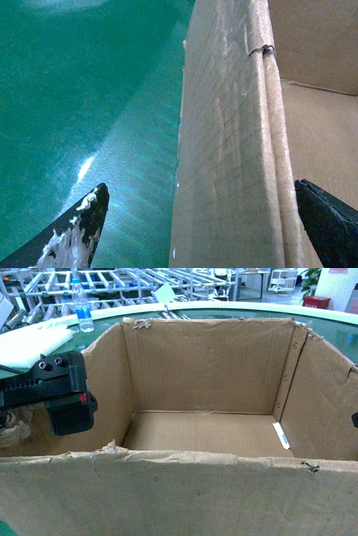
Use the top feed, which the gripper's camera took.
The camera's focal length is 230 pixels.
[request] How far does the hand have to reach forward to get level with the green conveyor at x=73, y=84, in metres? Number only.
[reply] 0.205
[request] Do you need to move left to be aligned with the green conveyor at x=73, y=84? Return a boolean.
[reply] True
